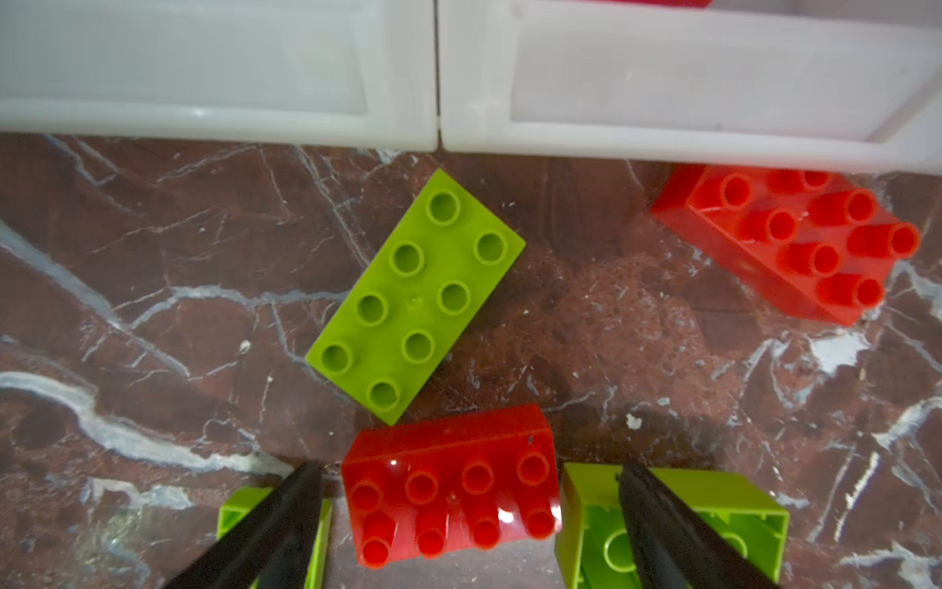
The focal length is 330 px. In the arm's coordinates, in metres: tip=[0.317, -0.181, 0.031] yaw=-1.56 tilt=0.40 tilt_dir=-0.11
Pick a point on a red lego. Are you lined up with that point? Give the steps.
Red lego: pixel (453, 483)
Spot straight below the gripper: (466, 482)
Gap right in the picture: about -0.003 m
Gap up in the picture: about -0.003 m
Picture right, in the arm's axes = (cos(yaw), sin(yaw)) = (cos(-1.56), sin(-1.56)) = (0.011, -1.000)
Picture up, in the arm's axes = (-sin(yaw), cos(yaw)) = (1.000, 0.011)
Move = gap right * picture right + gap up * picture up = -0.003 * (0.011, -1.000) + (-0.003) * (1.000, 0.011) = (-0.003, 0.003) m
Goal = tip + move = (0.317, -0.181) + (-0.003, 0.003) = (0.314, -0.178) m
Length of the move = sqrt((-0.003)^2 + 0.003^2) = 0.004 m
Lined up (within 0.02 m)? 0.004 < 0.02, so yes
